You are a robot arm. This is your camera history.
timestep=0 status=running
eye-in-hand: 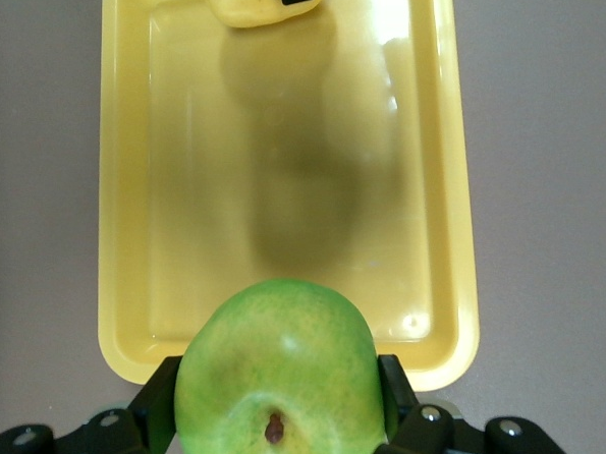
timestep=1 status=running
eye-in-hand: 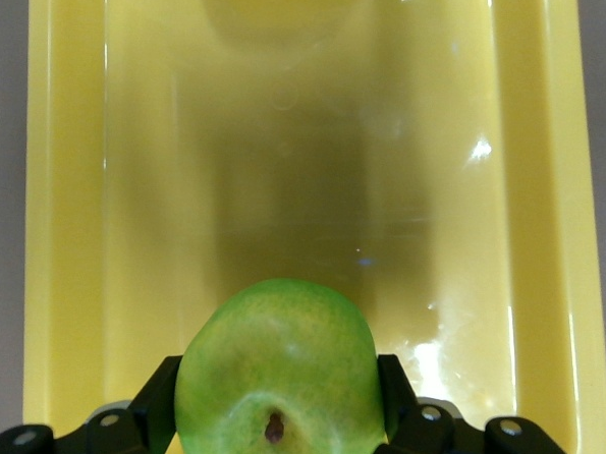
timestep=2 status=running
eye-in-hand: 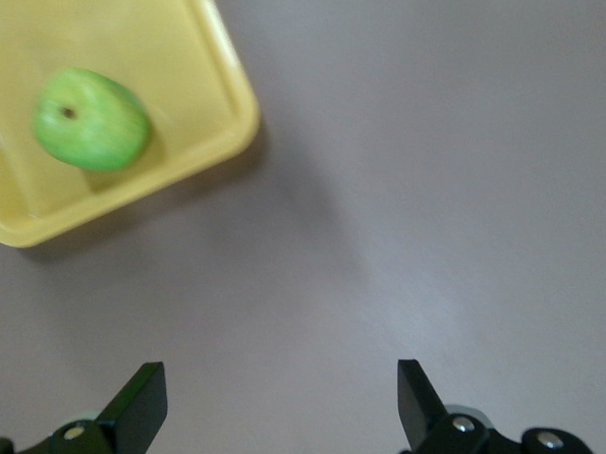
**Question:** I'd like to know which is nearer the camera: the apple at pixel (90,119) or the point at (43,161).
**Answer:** apple at pixel (90,119)

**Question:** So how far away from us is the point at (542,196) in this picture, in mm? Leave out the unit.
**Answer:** 336

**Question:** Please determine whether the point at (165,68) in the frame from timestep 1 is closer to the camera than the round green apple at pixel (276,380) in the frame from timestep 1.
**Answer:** No

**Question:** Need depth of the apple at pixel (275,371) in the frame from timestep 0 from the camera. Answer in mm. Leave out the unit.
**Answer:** 125

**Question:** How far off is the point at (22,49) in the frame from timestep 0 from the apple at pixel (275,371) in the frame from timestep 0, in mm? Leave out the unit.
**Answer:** 411

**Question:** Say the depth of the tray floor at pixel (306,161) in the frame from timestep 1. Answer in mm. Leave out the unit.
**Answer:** 206

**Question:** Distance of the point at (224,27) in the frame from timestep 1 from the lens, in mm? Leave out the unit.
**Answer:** 219

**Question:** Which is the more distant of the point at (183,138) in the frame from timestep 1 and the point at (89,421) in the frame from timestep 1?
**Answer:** point at (183,138) in the frame from timestep 1

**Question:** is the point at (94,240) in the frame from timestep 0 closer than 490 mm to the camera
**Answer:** Yes

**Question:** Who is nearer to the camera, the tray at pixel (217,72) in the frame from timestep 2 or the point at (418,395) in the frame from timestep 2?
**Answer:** point at (418,395) in the frame from timestep 2

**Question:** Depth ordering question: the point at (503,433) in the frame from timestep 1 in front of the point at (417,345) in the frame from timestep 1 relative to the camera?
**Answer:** Yes

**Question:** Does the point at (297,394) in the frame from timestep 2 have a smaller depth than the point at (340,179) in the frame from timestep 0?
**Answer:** No

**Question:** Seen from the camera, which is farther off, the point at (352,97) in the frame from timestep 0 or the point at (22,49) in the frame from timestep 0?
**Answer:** point at (22,49) in the frame from timestep 0

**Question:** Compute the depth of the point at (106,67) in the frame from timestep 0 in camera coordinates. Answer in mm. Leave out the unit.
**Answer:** 303

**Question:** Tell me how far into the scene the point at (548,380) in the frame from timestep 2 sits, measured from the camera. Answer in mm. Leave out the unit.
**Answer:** 339

